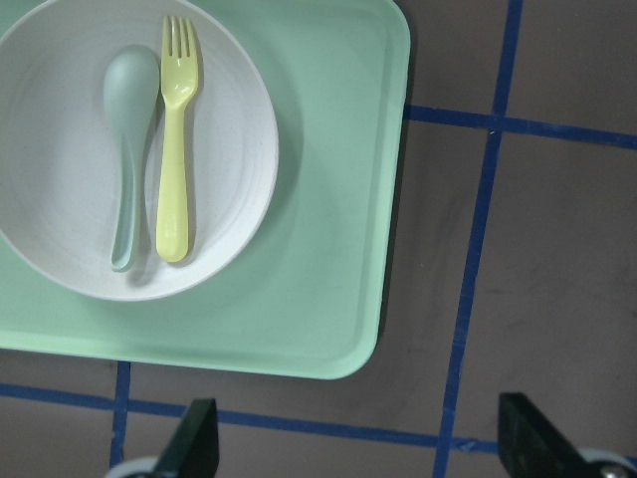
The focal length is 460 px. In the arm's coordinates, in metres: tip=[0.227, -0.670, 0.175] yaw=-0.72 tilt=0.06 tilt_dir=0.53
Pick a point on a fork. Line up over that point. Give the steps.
Fork: at (180, 60)
Spot straight below the gripper: (335, 309)
Offset right in the image: about -0.097 m
Offset up in the image: about 0.171 m
Image right, in the arm's axes = (cos(yaw), sin(yaw)) = (cos(-0.72), sin(-0.72)) = (0.752, -0.659)
Image up, in the arm's axes = (-sin(yaw), cos(yaw)) = (0.659, 0.752)
Move = offset right * image right + offset up * image up = -0.097 * (0.752, -0.659) + 0.171 * (0.659, 0.752) = (0.040, 0.193) m
Goal = tip + move = (0.227, -0.670) + (0.040, 0.193) = (0.267, -0.477) m
Length of the move = sqrt(0.040^2 + 0.193^2) = 0.197 m
Lined up to begin with (within 0.02 m)? 0.197 >= 0.02, so no
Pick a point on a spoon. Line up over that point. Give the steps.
Spoon: at (131, 80)
Spot straight below the gripper: (335, 309)
Offset right in the image: about -0.127 m
Offset up in the image: about 0.157 m
Image right, in the arm's axes = (cos(yaw), sin(yaw)) = (cos(-0.72), sin(-0.72)) = (0.752, -0.659)
Image up, in the arm's axes = (-sin(yaw), cos(yaw)) = (0.659, 0.752)
Move = offset right * image right + offset up * image up = -0.127 * (0.752, -0.659) + 0.157 * (0.659, 0.752) = (0.008, 0.202) m
Goal = tip + move = (0.227, -0.670) + (0.008, 0.202) = (0.235, -0.468) m
Length of the move = sqrt(0.008^2 + 0.202^2) = 0.202 m
Lined up to begin with (within 0.02 m)? 0.202 >= 0.02, so no
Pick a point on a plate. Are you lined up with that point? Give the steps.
Plate: at (58, 151)
Spot straight below the gripper: (335, 309)
Offset right in the image: about -0.185 m
Offset up in the image: about 0.116 m
Image right, in the arm's axes = (cos(yaw), sin(yaw)) = (cos(-0.72), sin(-0.72)) = (0.752, -0.659)
Image up, in the arm's axes = (-sin(yaw), cos(yaw)) = (0.659, 0.752)
Move = offset right * image right + offset up * image up = -0.185 * (0.752, -0.659) + 0.116 * (0.659, 0.752) = (-0.063, 0.209) m
Goal = tip + move = (0.227, -0.670) + (-0.063, 0.209) = (0.164, -0.461) m
Length of the move = sqrt((-0.063)^2 + 0.209^2) = 0.218 m
Lined up (within 0.02 m)? 0.218 >= 0.02, so no
